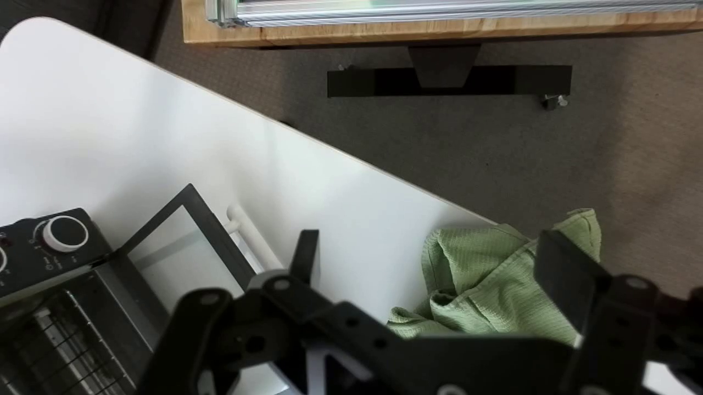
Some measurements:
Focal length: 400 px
Q1. What's the 3D distance the spot at pixel x=281, y=345 to the door near x=180, y=253?
A1. Approx. 0.443 m

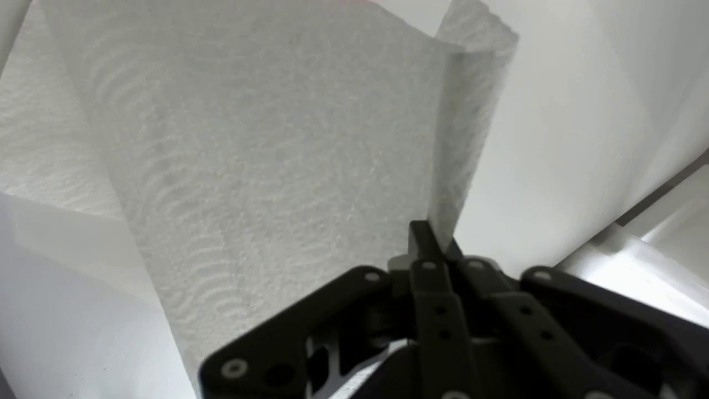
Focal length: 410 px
Q2. What's the 3D distance the spot at pixel x=667, y=152 to the white paper towel near x=276, y=138?
A2. Approx. 0.492 m

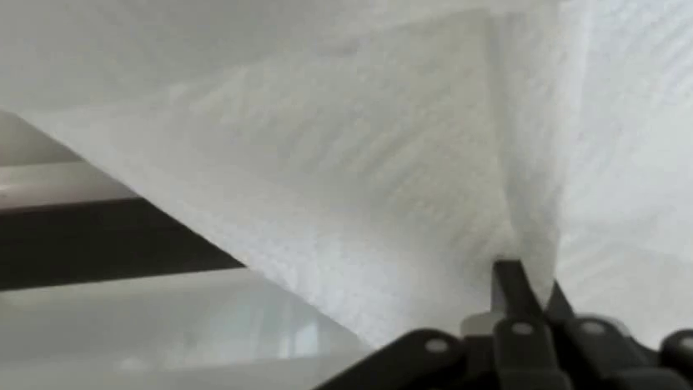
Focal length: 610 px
Q3. What's the 3D distance the spot at pixel x=202, y=372 to the spot at pixel x=102, y=224?
A3. Approx. 0.085 m

